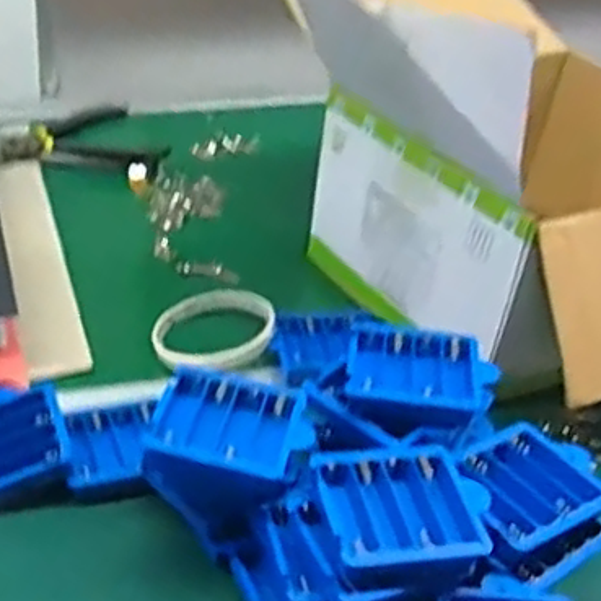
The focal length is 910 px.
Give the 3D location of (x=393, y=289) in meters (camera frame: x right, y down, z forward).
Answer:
(0.062, -0.005, 0.657)

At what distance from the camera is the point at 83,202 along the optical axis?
822mm

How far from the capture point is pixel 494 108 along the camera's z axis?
0.498 metres

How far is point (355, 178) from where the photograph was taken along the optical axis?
67.2 centimetres

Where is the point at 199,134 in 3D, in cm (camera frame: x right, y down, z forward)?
(-9.5, -14.8, 86.1)

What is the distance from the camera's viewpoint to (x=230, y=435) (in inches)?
17.61

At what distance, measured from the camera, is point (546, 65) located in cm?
75.7

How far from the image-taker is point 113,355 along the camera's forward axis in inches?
33.44

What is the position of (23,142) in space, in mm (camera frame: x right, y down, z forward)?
(-241, -135, 799)

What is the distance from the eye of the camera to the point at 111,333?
848mm

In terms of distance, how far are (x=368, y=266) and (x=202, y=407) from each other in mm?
249

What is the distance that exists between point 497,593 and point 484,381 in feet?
0.381

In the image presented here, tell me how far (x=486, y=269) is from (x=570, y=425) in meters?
0.126

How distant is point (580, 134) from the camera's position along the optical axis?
2.538 ft

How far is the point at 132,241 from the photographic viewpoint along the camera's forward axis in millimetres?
836
